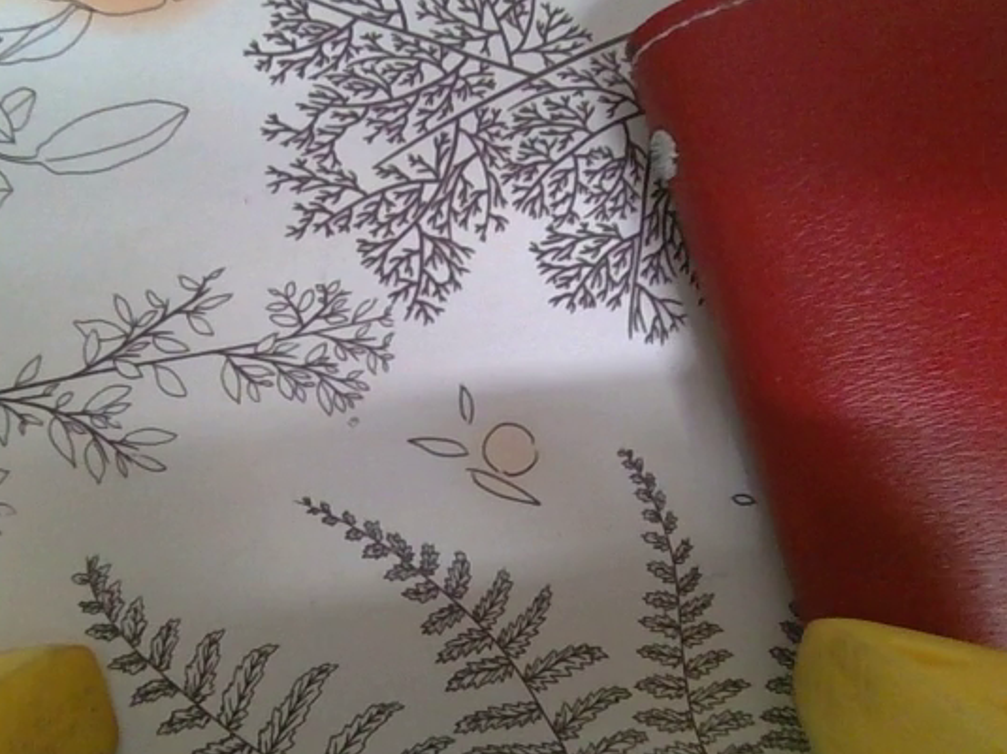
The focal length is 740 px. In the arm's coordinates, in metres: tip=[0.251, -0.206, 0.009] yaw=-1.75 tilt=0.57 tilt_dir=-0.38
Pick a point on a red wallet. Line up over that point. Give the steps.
Red wallet: at (834, 96)
Spot straight below the gripper: (445, 652)
Error right in the picture ≈ 0.047 m
Error up in the picture ≈ 0.068 m
Picture right, in the arm's axes = (cos(yaw), sin(yaw)) = (cos(-1.75), sin(-1.75)) = (-0.178, -0.984)
Picture up, in the arm's axes = (-sin(yaw), cos(yaw)) = (0.984, -0.178)
Move = error right × picture right + error up × picture up = 0.047 × (-0.178, -0.984) + 0.068 × (0.984, -0.178) = (0.059, -0.058) m
New position = tip + move = (0.251, -0.206) + (0.059, -0.058) = (0.310, -0.264) m
Distance to move = √(0.059² + (-0.058)²) = 0.083 m
Lined up before the move (within 0.02 m)? 0.083 ≥ 0.02, so no
